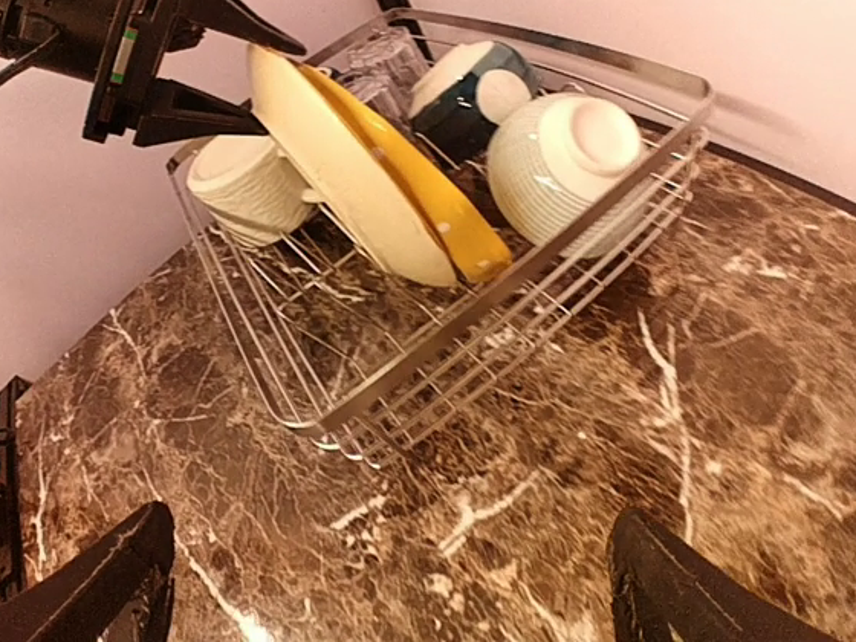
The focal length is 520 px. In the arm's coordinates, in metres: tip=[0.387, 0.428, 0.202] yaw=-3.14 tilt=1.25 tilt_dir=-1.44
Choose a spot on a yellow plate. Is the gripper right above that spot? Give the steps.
Yellow plate: pixel (474, 248)
Where the gripper would land: (531, 623)
Error right in the picture ≈ 0.011 m, after correcting for the viewing angle (in raw pixels, the point is left of the landing spot)
Error up in the picture ≈ 0.168 m
Picture right, in the arm's axes = (cos(yaw), sin(yaw)) = (cos(-3.14), sin(-3.14)) = (-1.000, -0.002)
Picture up, in the arm's axes = (-sin(yaw), cos(yaw)) = (0.002, -1.000)
Move = error right × picture right + error up × picture up = 0.011 × (-1.000, -0.002) + 0.168 × (0.002, -1.000) = (-0.011, -0.168) m
Target = tip + move = (0.387, 0.428) + (-0.011, -0.168) = (0.376, 0.260) m
Length of the move = √((-0.011)² + (-0.168)²) = 0.168 m
Lined up (within 0.02 m)? 0.168 ≥ 0.02, so no
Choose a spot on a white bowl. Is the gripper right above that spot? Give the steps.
White bowl: pixel (563, 149)
Where the gripper would land: (531, 623)
Error right in the picture ≈ 0.073 m
Error up in the picture ≈ 0.219 m
Picture right, in the arm's axes = (cos(yaw), sin(yaw)) = (cos(-3.14), sin(-3.14)) = (-1.000, -0.002)
Picture up, in the arm's axes = (-sin(yaw), cos(yaw)) = (0.002, -1.000)
Move = error right × picture right + error up × picture up = 0.073 × (-1.000, -0.002) + 0.219 × (0.002, -1.000) = (-0.073, -0.219) m
Target = tip + move = (0.387, 0.428) + (-0.073, -0.219) = (0.314, 0.209) m
Length of the move = √((-0.073)² + (-0.219)²) = 0.231 m
Lined up (within 0.02 m)? 0.231 ≥ 0.02, so no
